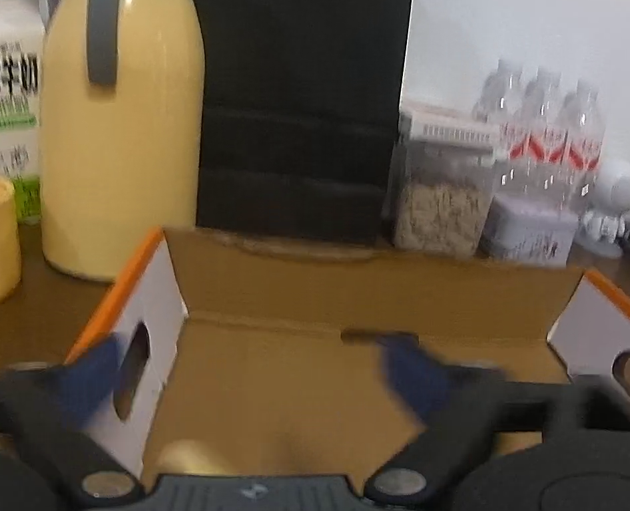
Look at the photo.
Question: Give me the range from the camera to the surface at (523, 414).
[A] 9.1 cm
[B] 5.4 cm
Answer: A

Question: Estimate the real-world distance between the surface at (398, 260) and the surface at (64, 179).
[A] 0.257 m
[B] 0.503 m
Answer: A

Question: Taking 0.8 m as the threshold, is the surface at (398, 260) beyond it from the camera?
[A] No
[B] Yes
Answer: A

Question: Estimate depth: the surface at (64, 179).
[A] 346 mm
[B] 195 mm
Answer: A

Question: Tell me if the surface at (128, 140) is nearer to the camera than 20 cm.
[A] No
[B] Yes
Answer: A

